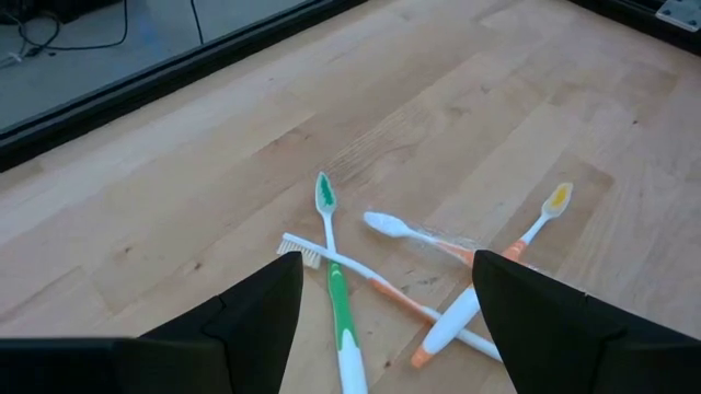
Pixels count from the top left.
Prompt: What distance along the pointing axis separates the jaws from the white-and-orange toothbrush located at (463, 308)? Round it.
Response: ~9 cm

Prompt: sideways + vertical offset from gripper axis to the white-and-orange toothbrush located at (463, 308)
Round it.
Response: 6 cm to the right / 8 cm down

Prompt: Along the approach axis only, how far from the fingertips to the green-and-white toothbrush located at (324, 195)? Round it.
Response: ~15 cm

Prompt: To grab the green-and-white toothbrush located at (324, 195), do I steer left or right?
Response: left

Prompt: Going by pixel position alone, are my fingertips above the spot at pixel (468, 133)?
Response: no

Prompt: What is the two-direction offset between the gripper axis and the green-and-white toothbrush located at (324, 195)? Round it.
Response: 3 cm to the left / 3 cm down

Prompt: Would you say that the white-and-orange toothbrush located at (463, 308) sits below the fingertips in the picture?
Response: yes

